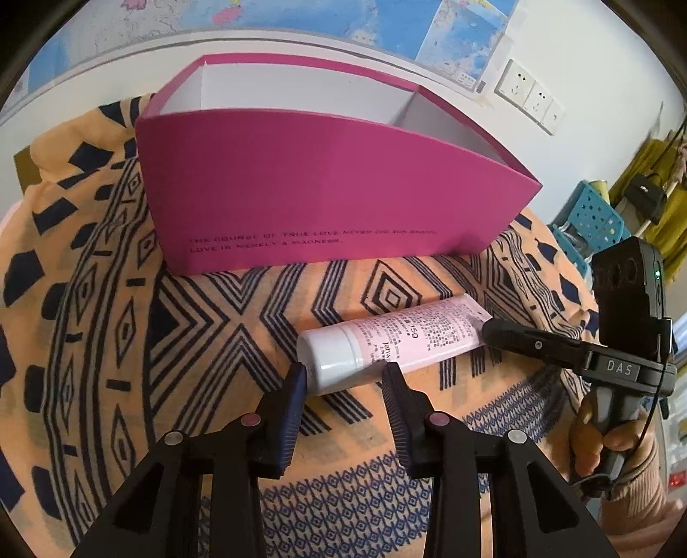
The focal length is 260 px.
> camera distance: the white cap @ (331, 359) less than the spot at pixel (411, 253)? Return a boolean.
true
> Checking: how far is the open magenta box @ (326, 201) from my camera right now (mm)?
137
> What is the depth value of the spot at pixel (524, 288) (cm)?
25.1
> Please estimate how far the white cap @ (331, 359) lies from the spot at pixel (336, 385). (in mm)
14
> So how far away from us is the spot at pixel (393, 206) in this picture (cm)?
15.6
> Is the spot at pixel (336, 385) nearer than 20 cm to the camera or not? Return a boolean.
true
